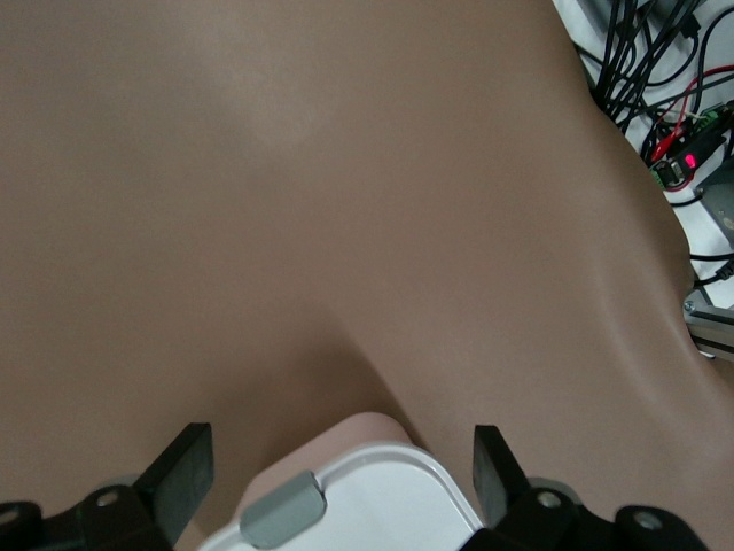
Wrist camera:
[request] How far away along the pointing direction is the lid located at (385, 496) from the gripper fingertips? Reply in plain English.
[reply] The along-axis distance from the fingertips to the lid located at (385, 496) works out to 16.1 cm.
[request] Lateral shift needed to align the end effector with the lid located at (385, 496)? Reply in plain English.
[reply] The lateral move that lines the hand up with the lid located at (385, 496) is 2.2 cm right.
